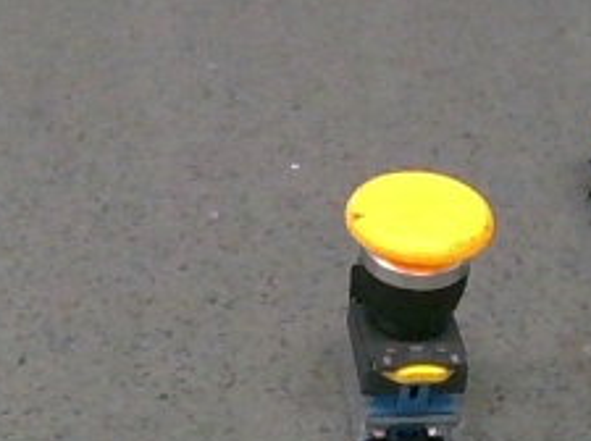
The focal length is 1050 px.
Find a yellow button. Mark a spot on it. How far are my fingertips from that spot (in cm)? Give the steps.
Where the fingertips would meet: pixel (344, 347), depth ~ 10.2 cm
Yellow button: pixel (424, 221), depth ~ 27.0 cm
Ahead = object depth - fingertip depth = 27.0 - 10.2 = 16.8 cm
Right of the fingertips ~ 3.8 cm
Down from the fingertips ~ -0.2 cm
Distance = sqrt(ahead**2 + right**2 + down**2) = sqrt(16.8**2 + 3.8**2 + (-0.2)**2) = 17.2 cm
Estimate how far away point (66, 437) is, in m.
0.302
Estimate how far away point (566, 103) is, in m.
0.495
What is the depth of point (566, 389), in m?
0.325
